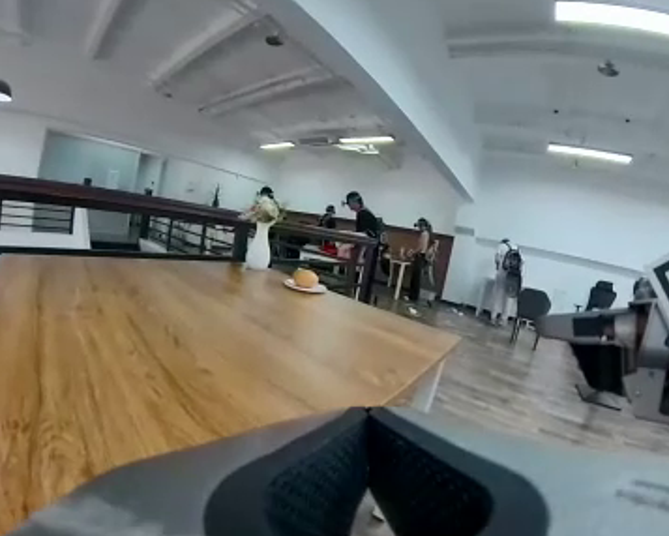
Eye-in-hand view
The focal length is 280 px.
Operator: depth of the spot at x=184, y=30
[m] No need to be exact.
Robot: 3.4 metres.
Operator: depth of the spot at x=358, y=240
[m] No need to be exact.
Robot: 2.2 metres.
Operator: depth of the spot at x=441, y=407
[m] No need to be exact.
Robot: 1.7 metres.
